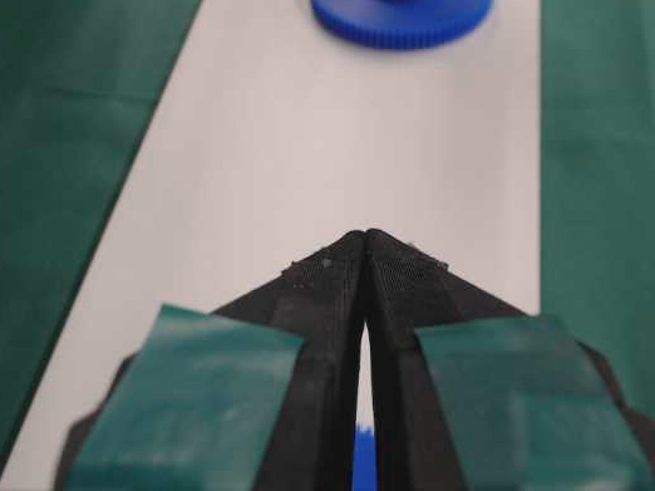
Operator: So how far away from us is point (154, 230) in this picture (cm)?
Robot: 36.1 cm
Operator: point (442, 160) further than 93 cm from cam
Return a boolean.
Robot: false
Operator: Distance, point (326, 16) to point (154, 230) (cm)?
Robot: 15.4 cm
Operator: What is the depth value of point (405, 146) (cm)?
Robot: 38.5 cm
Operator: Camera-to-point (326, 16) range (cm)?
Robot: 42.6 cm
Operator: Tell me the distance between point (187, 146) and point (442, 160). Give it in cm.
Robot: 12.5 cm
Operator: I want to know how far point (212, 108) is from the camera. Give it in cm.
Robot: 40.8 cm
